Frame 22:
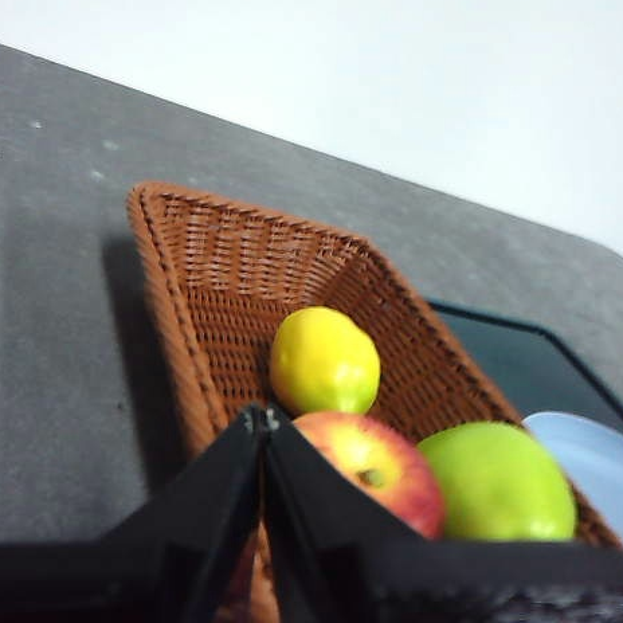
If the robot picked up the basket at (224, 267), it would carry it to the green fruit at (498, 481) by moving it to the right in the frame.
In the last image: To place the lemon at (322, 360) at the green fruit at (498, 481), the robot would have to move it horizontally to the right in the image.
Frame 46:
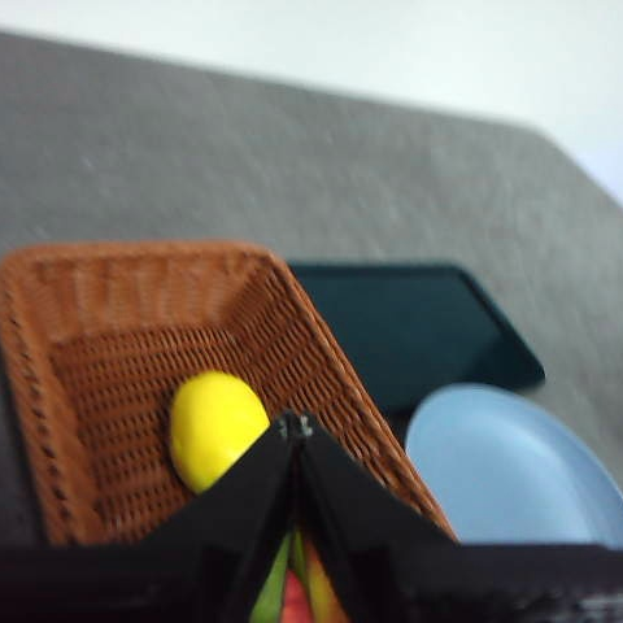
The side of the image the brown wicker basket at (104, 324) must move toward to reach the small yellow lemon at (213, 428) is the right.
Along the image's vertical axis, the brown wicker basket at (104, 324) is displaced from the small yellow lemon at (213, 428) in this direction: up.
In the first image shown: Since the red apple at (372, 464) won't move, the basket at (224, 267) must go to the right in the image to meet it.
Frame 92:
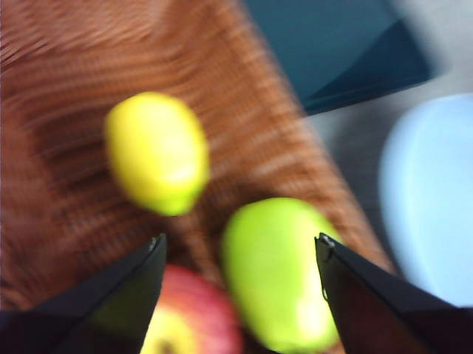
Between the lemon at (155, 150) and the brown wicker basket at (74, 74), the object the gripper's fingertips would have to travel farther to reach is the brown wicker basket.
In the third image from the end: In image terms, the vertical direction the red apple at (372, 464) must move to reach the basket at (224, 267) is up.
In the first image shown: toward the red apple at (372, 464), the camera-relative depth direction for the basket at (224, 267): closer
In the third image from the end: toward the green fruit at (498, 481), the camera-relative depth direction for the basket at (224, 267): closer
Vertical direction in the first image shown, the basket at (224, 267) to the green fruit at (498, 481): down.
